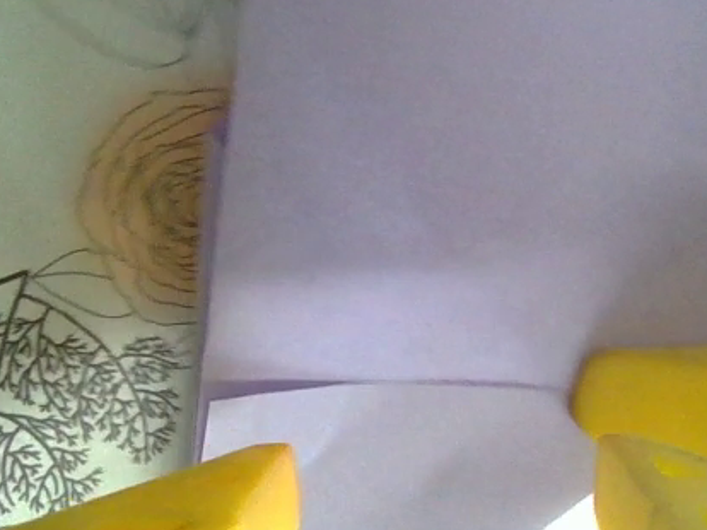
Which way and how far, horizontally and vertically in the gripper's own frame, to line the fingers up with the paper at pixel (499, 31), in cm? You'd move 1 centimetre to the right and 5 centimetres up.
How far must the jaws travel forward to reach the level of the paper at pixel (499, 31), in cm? About 6 centimetres.
